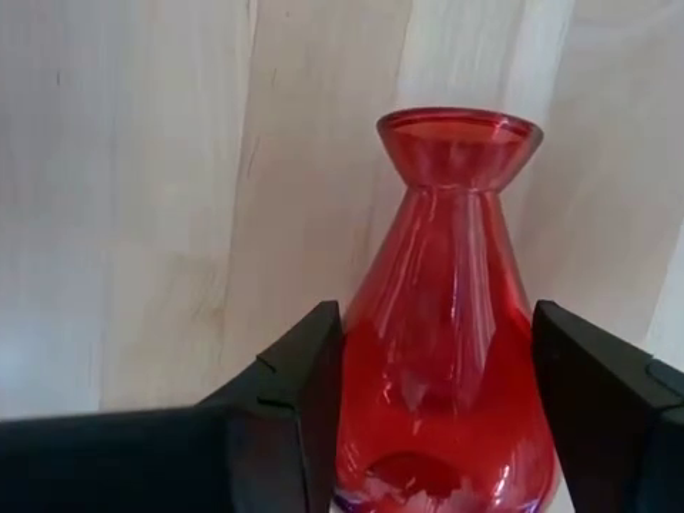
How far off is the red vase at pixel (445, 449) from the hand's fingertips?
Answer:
2.6cm, roughly.
